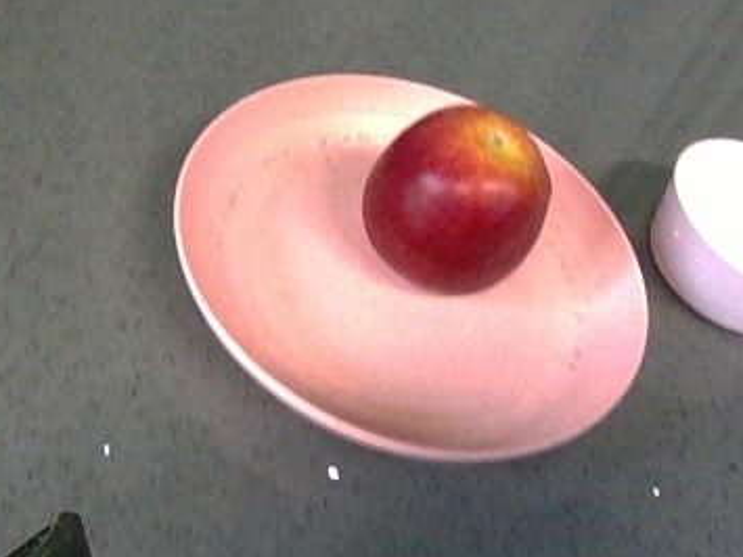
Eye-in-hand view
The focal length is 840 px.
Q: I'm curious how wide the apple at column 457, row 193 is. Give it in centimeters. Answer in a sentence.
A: The breadth of the apple at column 457, row 193 is about 8.2 cm.
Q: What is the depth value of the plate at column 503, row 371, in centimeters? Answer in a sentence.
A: The z-distance from the camera to the plate at column 503, row 371 is 36.8 cm.
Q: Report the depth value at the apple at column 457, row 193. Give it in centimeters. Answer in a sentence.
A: The apple at column 457, row 193 has a depth from the camera of 34.8 cm.
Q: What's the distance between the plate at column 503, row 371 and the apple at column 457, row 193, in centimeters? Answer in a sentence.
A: As the crow flies, the plate at column 503, row 371 to the apple at column 457, row 193 is 8.0 cm.
